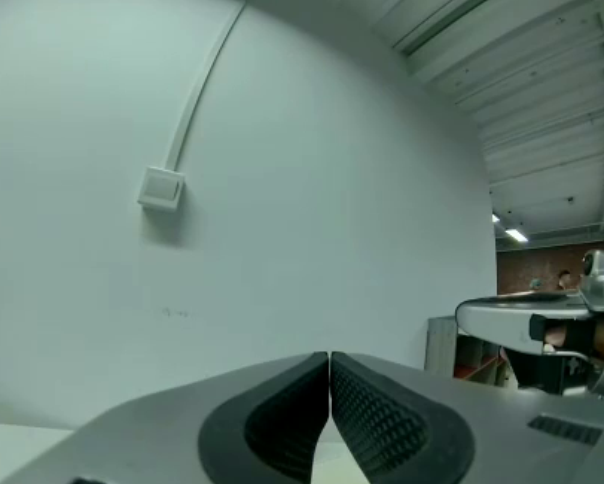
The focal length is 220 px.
Prompt: I need to know which is nearer the camera, pixel (482, 212) or pixel (146, 158).
Options: pixel (146, 158) | pixel (482, 212)
Response: pixel (146, 158)

Prompt: I need to know which is nearer the camera, pixel (220, 247) or pixel (506, 191).
Options: pixel (506, 191) | pixel (220, 247)
Response: pixel (220, 247)

Prompt: I need to know which is nearer the camera, pixel (350, 243) or pixel (140, 169).
Options: pixel (350, 243) | pixel (140, 169)
Response: pixel (140, 169)

Prompt: How far is pixel (482, 212) from pixel (506, 191)?
Options: 1.92m | 2.95m
Response: 1.92m

